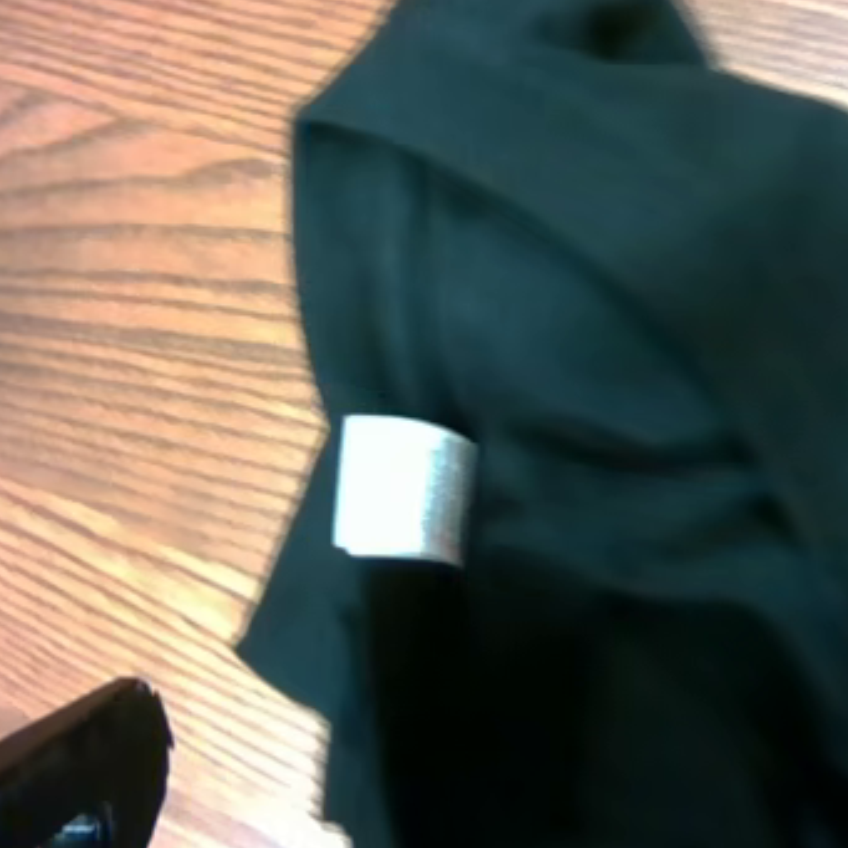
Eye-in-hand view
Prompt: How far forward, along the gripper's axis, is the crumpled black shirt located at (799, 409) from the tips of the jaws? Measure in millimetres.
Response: 115

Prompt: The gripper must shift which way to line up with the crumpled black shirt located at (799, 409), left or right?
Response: right

